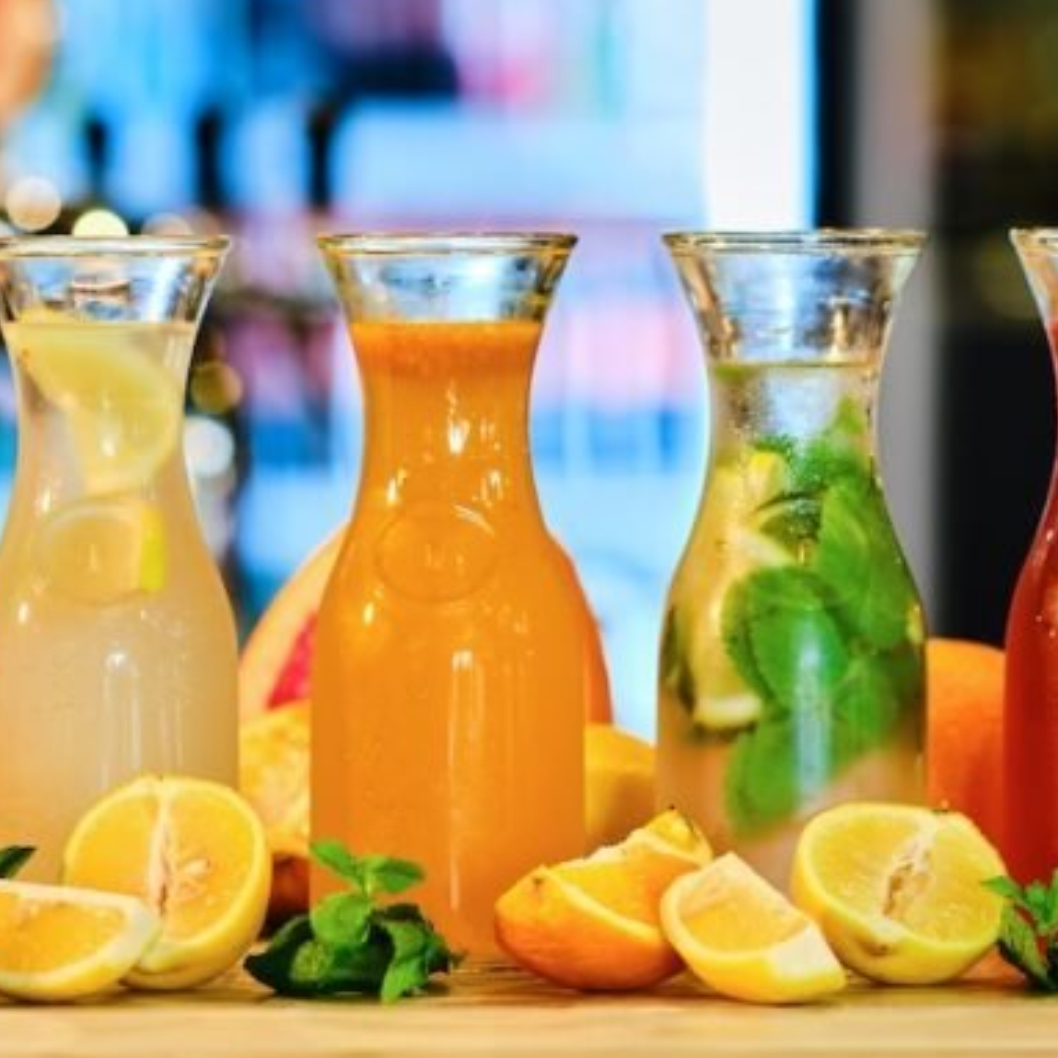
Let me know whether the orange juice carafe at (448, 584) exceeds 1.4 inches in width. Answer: Yes.
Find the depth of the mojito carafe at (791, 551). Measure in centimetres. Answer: 142.2
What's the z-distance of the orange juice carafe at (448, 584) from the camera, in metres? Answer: 1.414
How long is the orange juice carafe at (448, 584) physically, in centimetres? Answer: 20.2
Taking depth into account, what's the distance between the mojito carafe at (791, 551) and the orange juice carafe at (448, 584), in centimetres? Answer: 10.0
